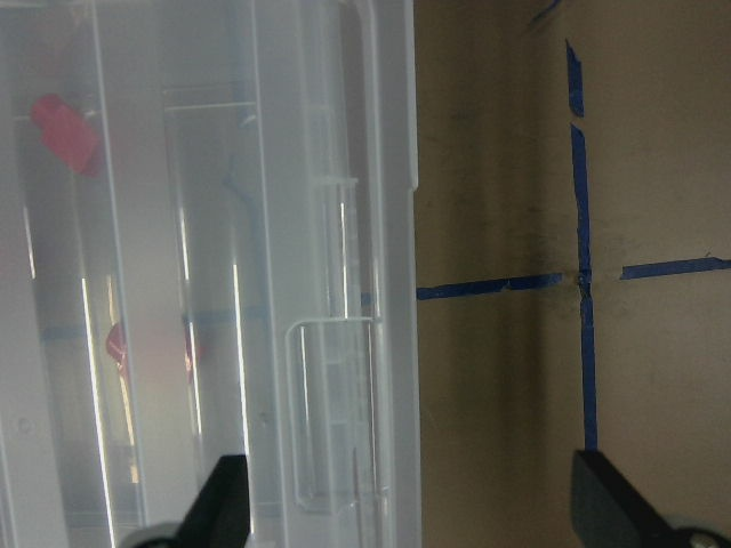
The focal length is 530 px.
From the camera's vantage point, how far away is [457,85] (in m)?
0.381

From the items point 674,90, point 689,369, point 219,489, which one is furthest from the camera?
point 689,369

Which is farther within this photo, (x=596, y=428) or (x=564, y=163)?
(x=596, y=428)

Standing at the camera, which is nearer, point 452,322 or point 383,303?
point 383,303

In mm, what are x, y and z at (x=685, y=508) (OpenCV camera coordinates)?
(258, 196, 432)

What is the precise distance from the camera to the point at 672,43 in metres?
0.380

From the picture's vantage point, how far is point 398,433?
227 millimetres

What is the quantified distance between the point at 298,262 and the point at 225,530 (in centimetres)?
12.3

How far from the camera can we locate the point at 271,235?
22.7 cm

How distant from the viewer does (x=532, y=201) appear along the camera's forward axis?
15.52 inches

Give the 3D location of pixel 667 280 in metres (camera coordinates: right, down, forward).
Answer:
(0.227, 0.008, 0.404)

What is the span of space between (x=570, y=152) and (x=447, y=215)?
10.1 centimetres

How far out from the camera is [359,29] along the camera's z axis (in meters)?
0.212

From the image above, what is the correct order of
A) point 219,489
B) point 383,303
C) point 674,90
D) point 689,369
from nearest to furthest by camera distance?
1. point 219,489
2. point 383,303
3. point 674,90
4. point 689,369

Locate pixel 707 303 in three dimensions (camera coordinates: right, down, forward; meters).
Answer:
(0.260, 0.025, 0.407)

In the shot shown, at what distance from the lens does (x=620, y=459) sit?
425 millimetres

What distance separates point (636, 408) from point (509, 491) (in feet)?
0.397

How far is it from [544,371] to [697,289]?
0.436 feet

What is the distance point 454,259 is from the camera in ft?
1.311

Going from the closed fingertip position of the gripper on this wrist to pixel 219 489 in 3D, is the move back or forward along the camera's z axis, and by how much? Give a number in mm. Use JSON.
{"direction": "back", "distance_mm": 35}

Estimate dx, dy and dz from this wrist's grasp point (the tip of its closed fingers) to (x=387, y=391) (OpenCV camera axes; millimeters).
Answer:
(-4, -9, 66)

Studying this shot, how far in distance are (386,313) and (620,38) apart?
0.298m

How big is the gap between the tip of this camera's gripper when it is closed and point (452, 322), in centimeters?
25.3

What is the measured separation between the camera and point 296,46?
0.712 feet

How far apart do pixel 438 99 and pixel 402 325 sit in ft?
0.724

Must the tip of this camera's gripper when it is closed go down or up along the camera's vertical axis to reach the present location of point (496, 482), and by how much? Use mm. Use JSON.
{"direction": "down", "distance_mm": 111}
